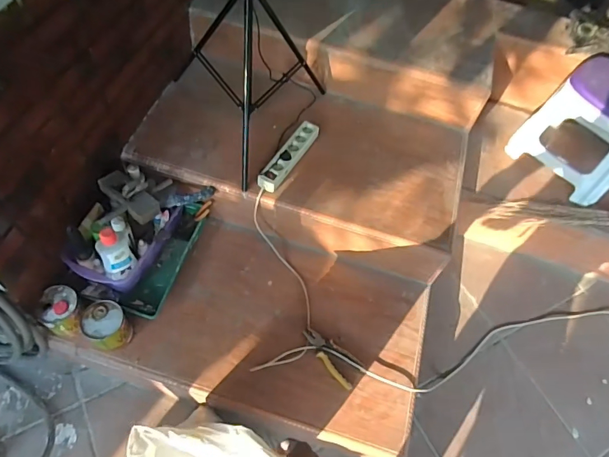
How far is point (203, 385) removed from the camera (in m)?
1.091

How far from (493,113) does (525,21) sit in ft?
1.258

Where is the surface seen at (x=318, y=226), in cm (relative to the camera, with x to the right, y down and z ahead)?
(3.9, -0.6, 121.6)

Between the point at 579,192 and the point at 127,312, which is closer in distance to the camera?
the point at 127,312

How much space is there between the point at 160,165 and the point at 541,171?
1.189 metres

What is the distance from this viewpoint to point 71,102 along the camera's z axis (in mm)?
965

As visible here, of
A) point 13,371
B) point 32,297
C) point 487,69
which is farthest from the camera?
point 487,69

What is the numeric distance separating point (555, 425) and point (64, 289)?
4.524 feet

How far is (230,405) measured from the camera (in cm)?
110.1

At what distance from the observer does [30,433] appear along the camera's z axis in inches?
43.59

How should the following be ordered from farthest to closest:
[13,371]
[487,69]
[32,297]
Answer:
[487,69], [13,371], [32,297]

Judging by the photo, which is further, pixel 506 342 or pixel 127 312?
pixel 506 342

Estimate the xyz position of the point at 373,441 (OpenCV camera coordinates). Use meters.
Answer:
(0.170, 0.521, 1.052)

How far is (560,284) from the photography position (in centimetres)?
146.7

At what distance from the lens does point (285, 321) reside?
1.173 metres

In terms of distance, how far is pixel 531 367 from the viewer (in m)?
1.338

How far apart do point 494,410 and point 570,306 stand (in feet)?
1.588

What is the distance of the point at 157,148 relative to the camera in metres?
1.246

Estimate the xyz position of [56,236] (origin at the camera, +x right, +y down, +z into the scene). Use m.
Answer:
(-0.607, 0.019, 1.051)

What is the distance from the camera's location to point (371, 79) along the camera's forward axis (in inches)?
53.40

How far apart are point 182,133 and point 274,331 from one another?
639 mm

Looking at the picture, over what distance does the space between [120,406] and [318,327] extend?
0.577 metres
